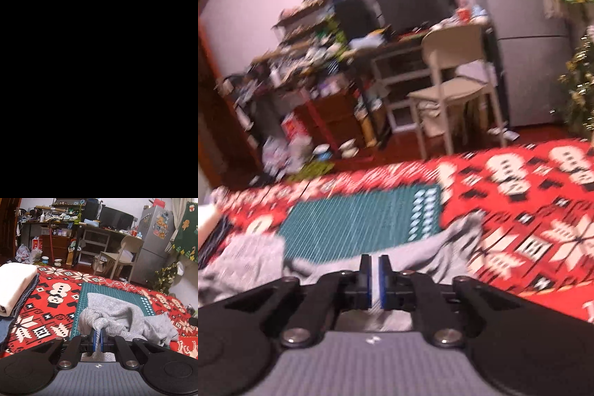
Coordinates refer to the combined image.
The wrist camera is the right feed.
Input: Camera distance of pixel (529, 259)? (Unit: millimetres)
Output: It's 263 millimetres away.
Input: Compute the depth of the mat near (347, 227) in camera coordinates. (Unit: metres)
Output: Its depth is about 0.408 metres.
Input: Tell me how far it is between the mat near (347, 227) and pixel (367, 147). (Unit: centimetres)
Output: Best guess: 165.1 centimetres.
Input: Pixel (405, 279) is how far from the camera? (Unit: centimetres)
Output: Roughly 9.5 centimetres.
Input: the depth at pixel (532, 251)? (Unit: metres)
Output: Depth: 0.271 metres.
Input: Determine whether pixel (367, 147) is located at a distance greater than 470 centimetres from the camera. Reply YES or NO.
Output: NO.
